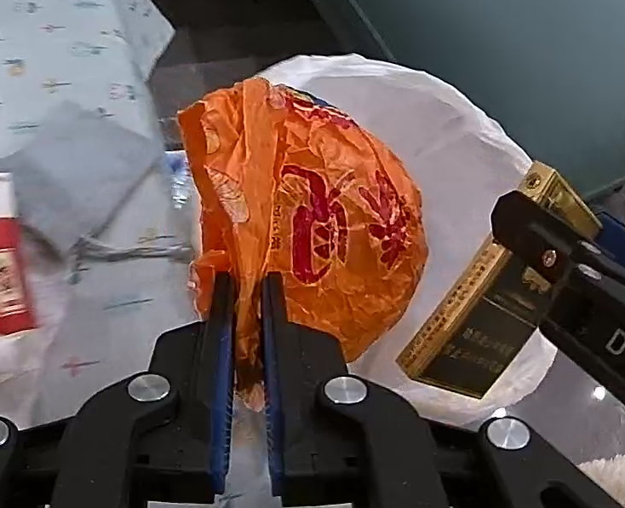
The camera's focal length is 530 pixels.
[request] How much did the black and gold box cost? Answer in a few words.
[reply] Can't tell from the photo.
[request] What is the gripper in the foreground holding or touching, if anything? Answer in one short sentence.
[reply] It is holding a crumpled orange plastic bag.
[request] In terms of depth, which comes first from the camera: the grey cloth @ <77, 168> or the crumpled orange plastic bag @ <315, 210>? Answer in a sentence.
[reply] Weighing the grey cloth @ <77, 168> against the crumpled orange plastic bag @ <315, 210> for camera distance, the nearer is the crumpled orange plastic bag.
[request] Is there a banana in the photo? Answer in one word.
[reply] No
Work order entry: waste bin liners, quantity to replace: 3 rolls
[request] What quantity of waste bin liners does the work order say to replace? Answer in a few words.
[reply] 3 rolls
